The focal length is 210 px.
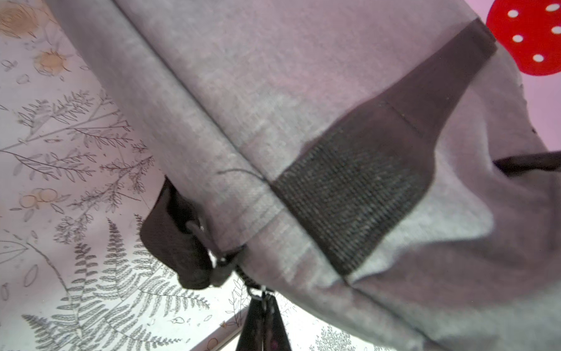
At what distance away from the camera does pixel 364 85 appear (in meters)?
0.104

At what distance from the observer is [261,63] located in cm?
8.5

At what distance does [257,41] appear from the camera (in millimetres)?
89

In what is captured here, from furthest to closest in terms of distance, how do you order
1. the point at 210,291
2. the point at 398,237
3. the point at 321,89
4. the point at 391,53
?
the point at 210,291
the point at 391,53
the point at 321,89
the point at 398,237

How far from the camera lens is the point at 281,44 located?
94mm

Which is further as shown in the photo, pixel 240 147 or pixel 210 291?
pixel 210 291

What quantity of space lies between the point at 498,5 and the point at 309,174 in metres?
0.640

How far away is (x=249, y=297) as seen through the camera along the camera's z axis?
0.181 meters

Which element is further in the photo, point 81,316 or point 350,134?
point 81,316

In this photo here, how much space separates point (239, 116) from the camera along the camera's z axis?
0.244ft

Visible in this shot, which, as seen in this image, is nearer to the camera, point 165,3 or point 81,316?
point 165,3

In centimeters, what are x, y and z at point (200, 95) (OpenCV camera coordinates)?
(-2.9, -2.7, 7.4)

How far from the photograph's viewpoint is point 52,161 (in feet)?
0.456

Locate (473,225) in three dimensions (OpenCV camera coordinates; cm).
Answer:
(6.9, 1.7, 8.0)

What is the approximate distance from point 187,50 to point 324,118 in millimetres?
57

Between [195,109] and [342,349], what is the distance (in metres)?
0.251

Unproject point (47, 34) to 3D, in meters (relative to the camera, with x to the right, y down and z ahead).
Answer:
(-0.184, -0.104, 0.156)

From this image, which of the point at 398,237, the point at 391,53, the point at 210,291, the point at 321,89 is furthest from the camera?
the point at 210,291

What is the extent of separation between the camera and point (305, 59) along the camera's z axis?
0.096 m

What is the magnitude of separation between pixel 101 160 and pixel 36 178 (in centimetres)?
3.8

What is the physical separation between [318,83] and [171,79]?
58 mm

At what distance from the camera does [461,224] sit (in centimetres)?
7.8

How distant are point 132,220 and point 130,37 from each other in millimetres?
127
